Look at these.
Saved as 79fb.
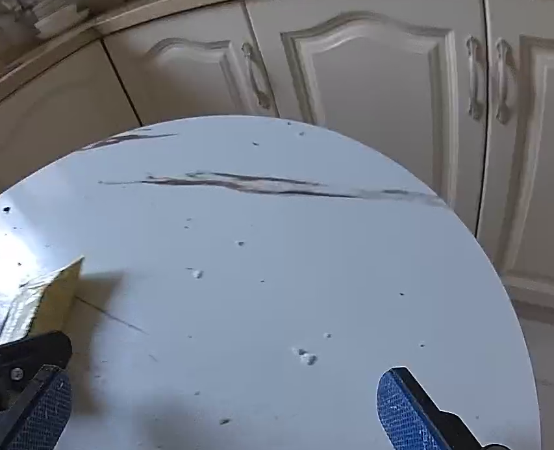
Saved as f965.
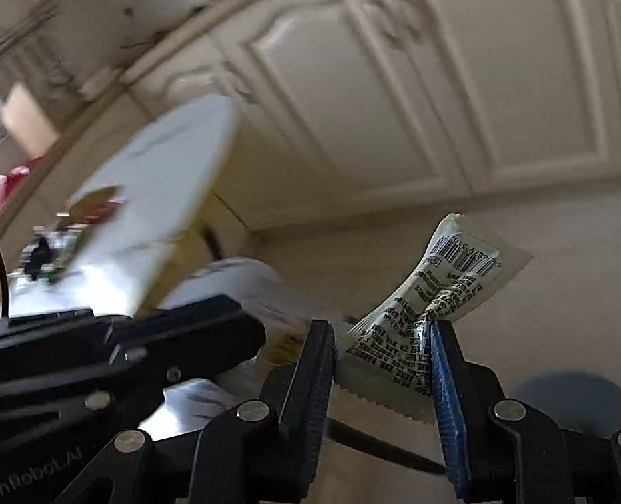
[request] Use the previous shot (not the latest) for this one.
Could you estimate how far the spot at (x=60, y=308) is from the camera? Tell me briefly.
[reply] 19.3 centimeters, roughly.
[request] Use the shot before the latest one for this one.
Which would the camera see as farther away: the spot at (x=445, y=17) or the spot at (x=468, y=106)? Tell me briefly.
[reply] The spot at (x=468, y=106), I'd say.
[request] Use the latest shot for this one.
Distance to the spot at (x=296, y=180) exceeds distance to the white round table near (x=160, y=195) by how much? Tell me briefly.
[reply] By about 77.6 centimeters.
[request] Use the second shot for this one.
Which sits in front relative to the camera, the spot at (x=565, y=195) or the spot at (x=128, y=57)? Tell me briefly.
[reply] The nearer one is the spot at (x=565, y=195).
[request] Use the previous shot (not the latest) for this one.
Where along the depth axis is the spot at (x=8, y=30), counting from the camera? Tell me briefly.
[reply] It's roughly 94.6 centimeters from the lens.
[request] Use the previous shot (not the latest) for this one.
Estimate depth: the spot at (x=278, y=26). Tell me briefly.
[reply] The camera is 60.2 centimeters from the spot at (x=278, y=26).
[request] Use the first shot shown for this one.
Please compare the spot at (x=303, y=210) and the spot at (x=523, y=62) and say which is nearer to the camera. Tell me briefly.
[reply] The spot at (x=303, y=210) is in front.
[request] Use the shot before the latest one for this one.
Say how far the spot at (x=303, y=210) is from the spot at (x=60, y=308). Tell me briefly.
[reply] ~14.5 centimeters
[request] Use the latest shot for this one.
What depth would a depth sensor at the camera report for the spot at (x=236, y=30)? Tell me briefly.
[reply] That's 76.4 centimeters.
